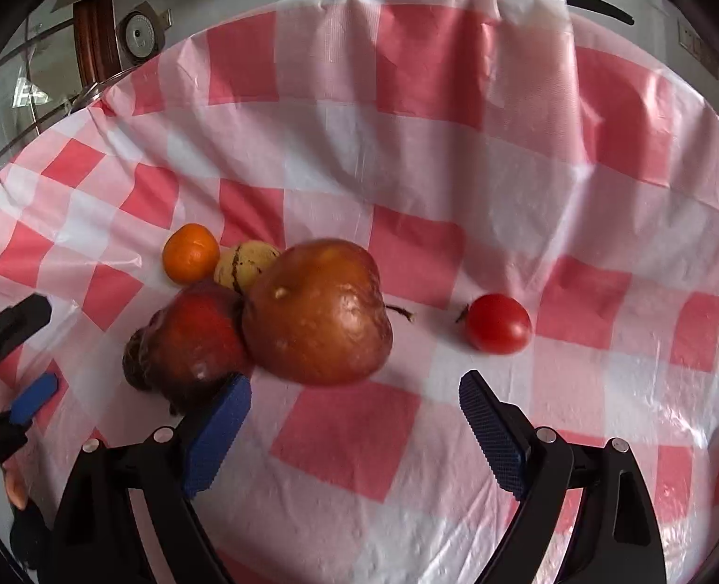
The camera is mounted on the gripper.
Q: Are the camera and the orange @ 190,252 separated by more than 0.1 m?
A: yes
Q: Estimate depth: the dark red fruit @ 195,340.
A: 0.099 m or so.
Q: What's the camera's distance to the small red tomato @ 497,323?
A: Looks like 0.130 m.
Q: Which is closest to the camera between the red-and-white checked cloth @ 495,185 and the yellowish fruit @ 243,266?
A: It's the red-and-white checked cloth.
Q: How far away from the viewer does the large brown-red apple @ 318,310 sit?
A: Its depth is about 0.096 m.
